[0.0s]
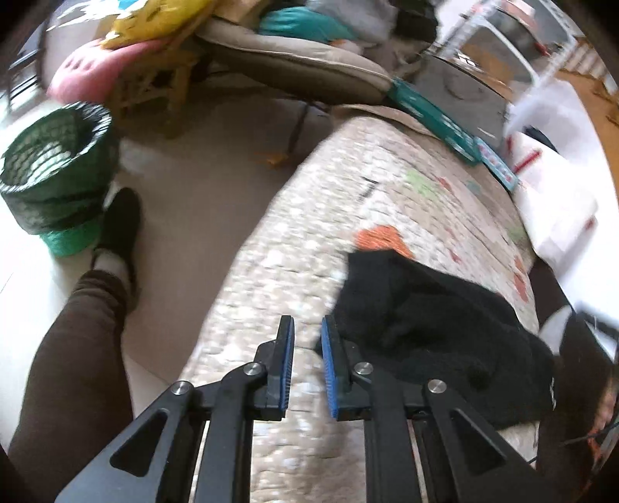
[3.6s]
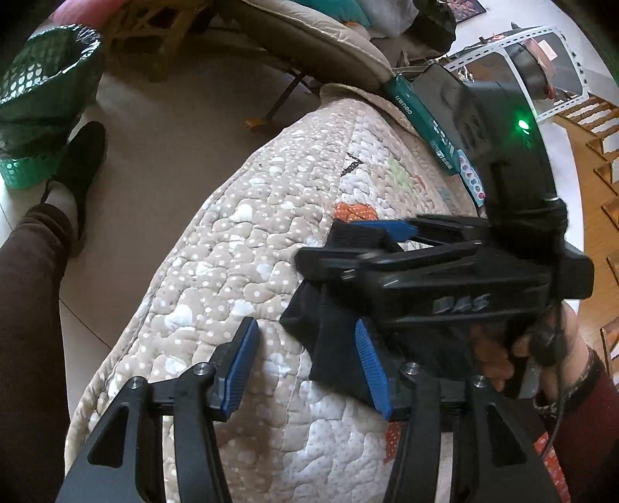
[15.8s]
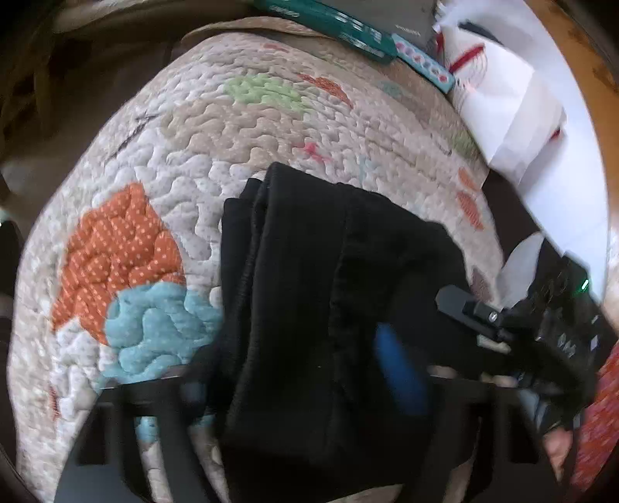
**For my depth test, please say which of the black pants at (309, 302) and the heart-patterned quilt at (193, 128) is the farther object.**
The heart-patterned quilt

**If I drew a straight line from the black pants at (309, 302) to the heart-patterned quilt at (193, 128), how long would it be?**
155mm

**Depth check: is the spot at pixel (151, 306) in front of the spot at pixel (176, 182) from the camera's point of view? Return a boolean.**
True

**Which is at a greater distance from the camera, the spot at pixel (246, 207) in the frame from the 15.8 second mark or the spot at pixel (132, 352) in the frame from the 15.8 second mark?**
The spot at pixel (246, 207) in the frame from the 15.8 second mark

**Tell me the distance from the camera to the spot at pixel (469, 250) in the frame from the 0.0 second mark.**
335mm

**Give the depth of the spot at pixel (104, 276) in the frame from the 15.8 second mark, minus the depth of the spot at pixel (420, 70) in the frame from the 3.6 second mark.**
-518mm

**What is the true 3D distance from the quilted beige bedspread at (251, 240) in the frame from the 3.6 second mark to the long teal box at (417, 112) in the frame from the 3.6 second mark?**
596mm

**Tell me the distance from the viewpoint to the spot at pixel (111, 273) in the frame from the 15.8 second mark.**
94mm

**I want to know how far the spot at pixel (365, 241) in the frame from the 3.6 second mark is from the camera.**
154mm

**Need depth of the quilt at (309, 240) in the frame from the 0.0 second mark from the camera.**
210mm

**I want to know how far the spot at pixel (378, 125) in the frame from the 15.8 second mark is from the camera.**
286mm

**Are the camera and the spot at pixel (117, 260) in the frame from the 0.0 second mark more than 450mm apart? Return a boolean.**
False

